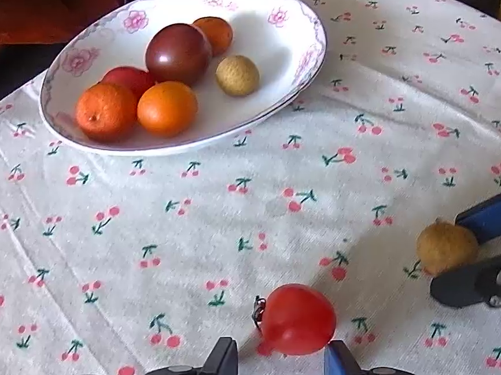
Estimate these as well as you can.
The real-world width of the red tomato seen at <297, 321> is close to 0.03 m.
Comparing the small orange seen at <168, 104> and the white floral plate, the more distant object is the white floral plate.
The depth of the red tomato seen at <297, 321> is 0.15 m.
